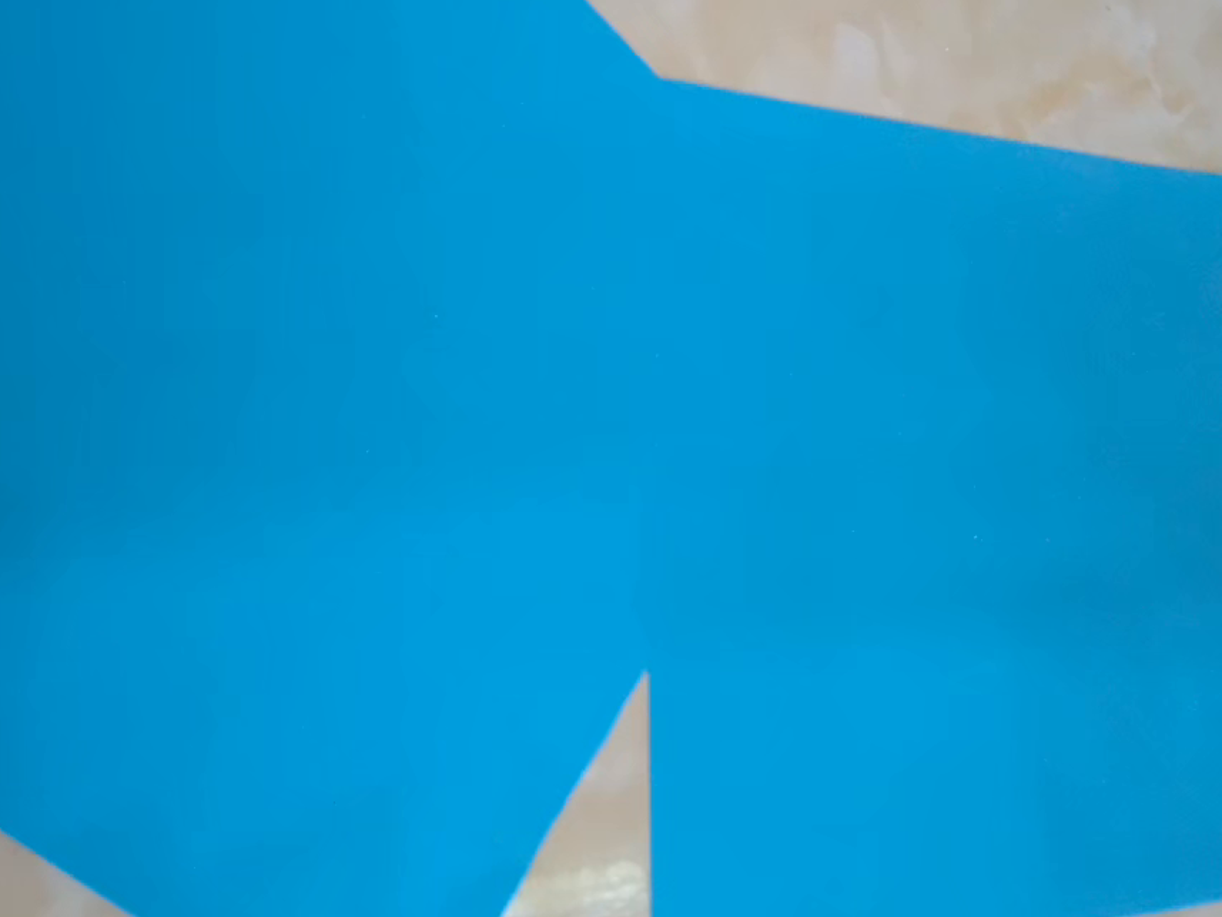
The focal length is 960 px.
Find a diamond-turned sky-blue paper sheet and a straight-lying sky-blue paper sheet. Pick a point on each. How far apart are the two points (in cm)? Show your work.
Diamond-turned sky-blue paper sheet: pixel (44, 310), depth ~ 17.0 cm
Straight-lying sky-blue paper sheet: pixel (948, 531), depth ~ 23.6 cm
Offset in the image plane ~ 19.0 cm
Depth offset = 23.6 - 17.0 = 6.6 cm
Total distance = sqrt(offset in the image plane**2 + depth offset**2) = sqrt(19.0**2 + 6.6**2) = 20.1 cm
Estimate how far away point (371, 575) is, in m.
0.19
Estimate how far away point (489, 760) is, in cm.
19.3
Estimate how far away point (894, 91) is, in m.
0.24
